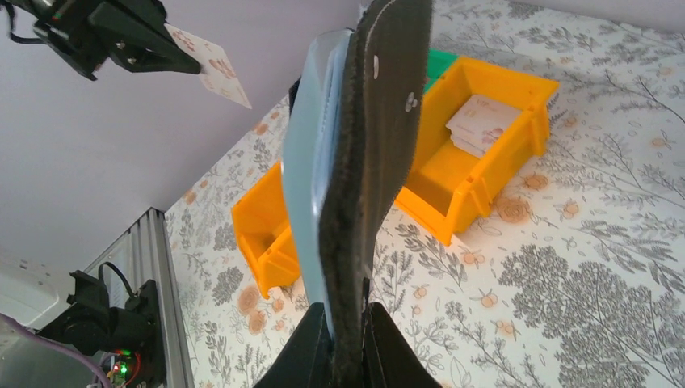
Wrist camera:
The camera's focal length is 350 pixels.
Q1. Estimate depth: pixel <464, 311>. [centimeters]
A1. It's roughly 33.6 centimeters from the lens.

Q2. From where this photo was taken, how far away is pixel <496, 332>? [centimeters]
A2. I'd say 31.3 centimeters.

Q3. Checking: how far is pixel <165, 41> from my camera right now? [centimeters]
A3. Roughly 27.9 centimeters from the viewpoint.

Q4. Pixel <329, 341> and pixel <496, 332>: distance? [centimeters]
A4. That's roughly 29.1 centimeters.

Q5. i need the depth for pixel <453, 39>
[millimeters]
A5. Close to 540 millimeters.

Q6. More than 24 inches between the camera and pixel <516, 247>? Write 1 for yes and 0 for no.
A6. 0

